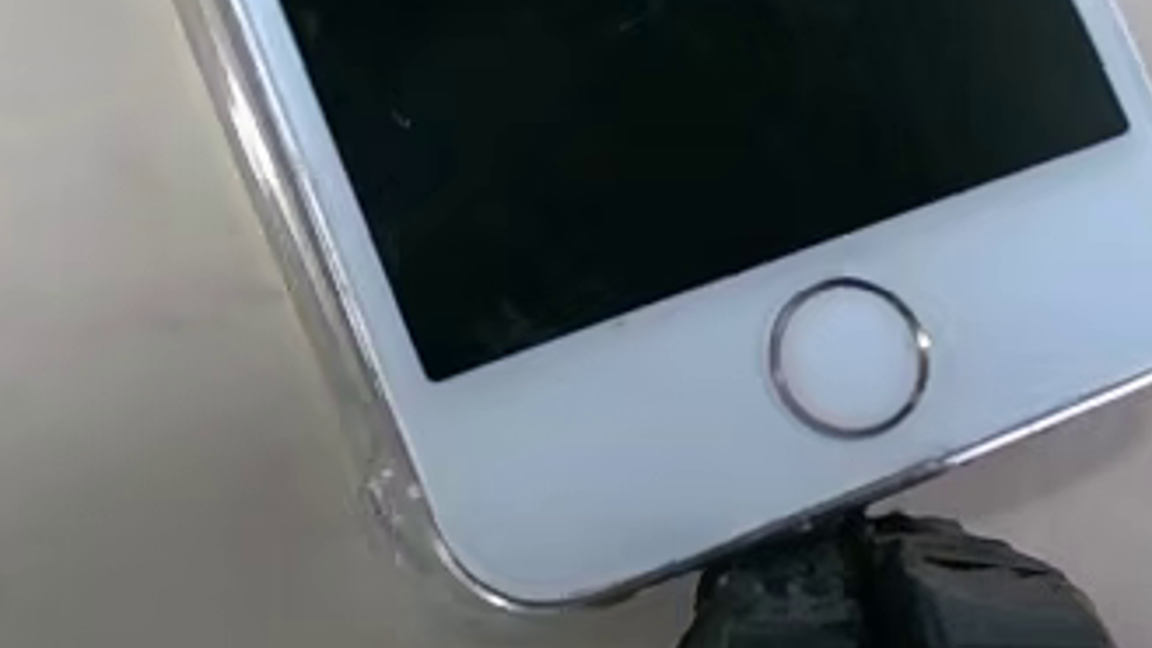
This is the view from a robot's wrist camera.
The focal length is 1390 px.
Question: Would the home button need to be nudged right or left to be horizontally centred in the image?
Answer: left

Question: In camera terms, the target is the home button seen at (852, 355): what left/right, up/down and forward/back move should the white smartphone seen at (705, 134) make to get there?
Answer: 1.0 cm right, 1.5 cm down and 0.0 cm forward

Question: is the home button too wide for a gripper opening of 2.7 cm?
Answer: no

